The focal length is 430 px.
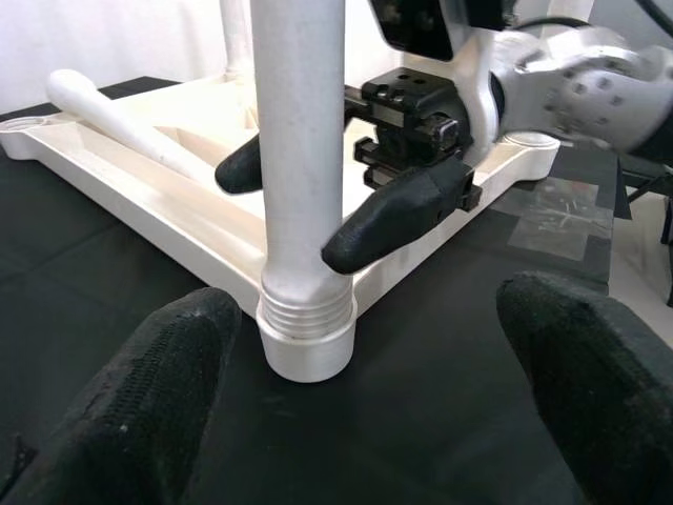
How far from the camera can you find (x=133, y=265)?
340mm

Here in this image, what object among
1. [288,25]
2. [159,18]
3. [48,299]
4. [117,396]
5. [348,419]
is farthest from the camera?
[159,18]

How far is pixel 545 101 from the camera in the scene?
0.785ft

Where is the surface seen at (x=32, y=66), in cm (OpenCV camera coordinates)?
(-42.0, -25.5, 57.7)

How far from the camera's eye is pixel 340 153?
0.600 ft

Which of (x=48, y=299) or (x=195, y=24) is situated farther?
(x=195, y=24)

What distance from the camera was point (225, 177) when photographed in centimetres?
21.1

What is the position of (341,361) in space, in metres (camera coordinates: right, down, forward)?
(0.001, 0.062, 0.244)

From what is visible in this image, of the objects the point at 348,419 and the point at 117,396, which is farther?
the point at 348,419

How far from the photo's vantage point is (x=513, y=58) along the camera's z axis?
235 millimetres

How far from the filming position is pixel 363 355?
0.869ft

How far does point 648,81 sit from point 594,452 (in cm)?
23.2

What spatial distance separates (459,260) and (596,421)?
0.927 ft

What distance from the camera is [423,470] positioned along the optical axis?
20.8cm

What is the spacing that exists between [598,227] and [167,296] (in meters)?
0.371

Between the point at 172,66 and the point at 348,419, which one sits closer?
the point at 348,419

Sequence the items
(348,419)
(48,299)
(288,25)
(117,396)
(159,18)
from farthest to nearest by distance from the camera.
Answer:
(159,18) → (48,299) → (348,419) → (288,25) → (117,396)

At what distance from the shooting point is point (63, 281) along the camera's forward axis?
0.327 meters

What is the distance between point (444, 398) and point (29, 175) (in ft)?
1.620

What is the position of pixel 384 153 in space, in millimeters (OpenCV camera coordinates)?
(24, -55, 232)

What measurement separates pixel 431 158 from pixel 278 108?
3.09 inches

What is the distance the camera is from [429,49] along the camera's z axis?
19.6 centimetres

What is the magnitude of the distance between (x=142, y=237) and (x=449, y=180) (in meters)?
0.291
